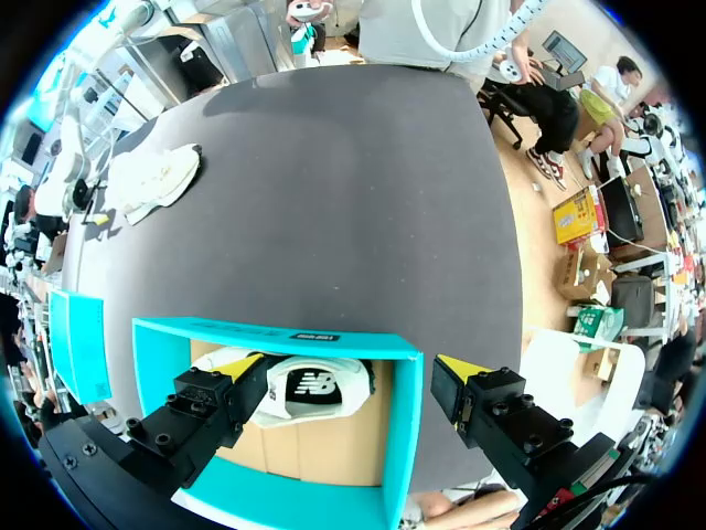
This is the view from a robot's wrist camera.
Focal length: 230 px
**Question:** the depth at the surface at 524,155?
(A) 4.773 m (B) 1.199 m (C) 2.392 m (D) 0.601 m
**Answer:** B

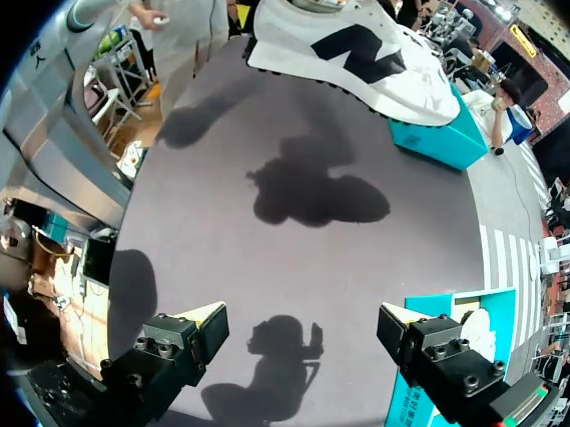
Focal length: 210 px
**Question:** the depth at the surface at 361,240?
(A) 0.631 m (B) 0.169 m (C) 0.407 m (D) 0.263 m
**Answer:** C

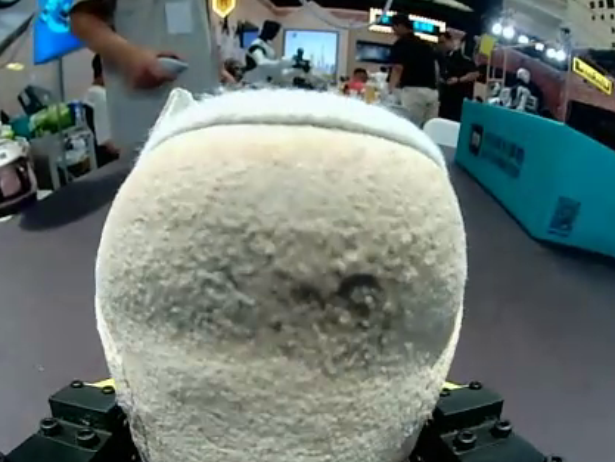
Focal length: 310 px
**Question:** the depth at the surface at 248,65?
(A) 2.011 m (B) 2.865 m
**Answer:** B

